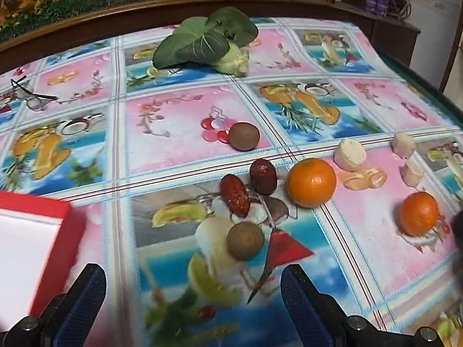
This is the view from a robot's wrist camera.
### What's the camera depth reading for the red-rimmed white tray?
roughly 16.6 cm

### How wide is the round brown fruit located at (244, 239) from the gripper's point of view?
roughly 2.2 cm

